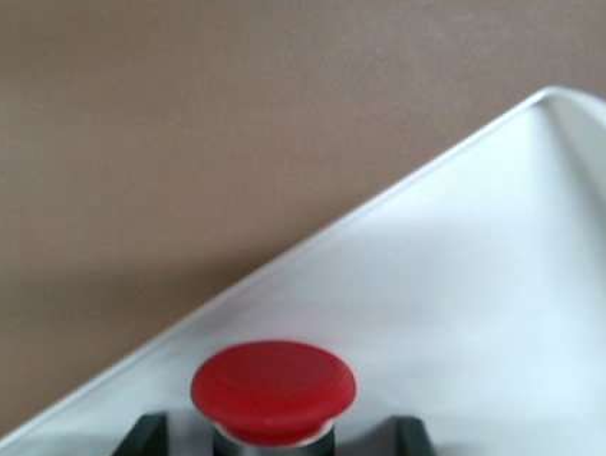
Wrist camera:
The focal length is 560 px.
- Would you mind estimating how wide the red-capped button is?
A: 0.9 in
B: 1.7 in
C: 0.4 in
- B
